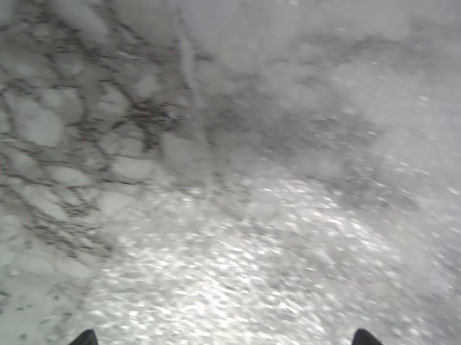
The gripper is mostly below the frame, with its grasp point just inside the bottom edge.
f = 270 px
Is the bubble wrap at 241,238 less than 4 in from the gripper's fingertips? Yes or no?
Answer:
yes
